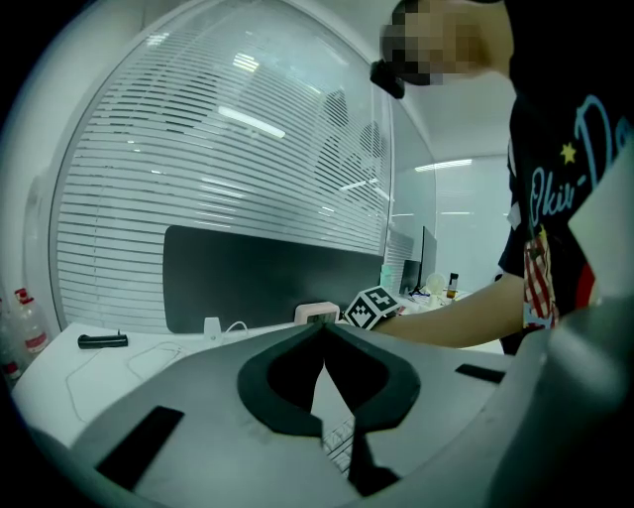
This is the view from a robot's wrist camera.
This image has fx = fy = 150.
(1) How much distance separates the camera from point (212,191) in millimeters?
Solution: Somewhere near 309 millimetres.
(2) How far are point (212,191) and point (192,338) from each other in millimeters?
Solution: roughly 352 millimetres
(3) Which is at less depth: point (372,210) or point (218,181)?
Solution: It's point (218,181).
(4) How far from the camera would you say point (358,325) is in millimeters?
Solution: Maybe 269 millimetres.
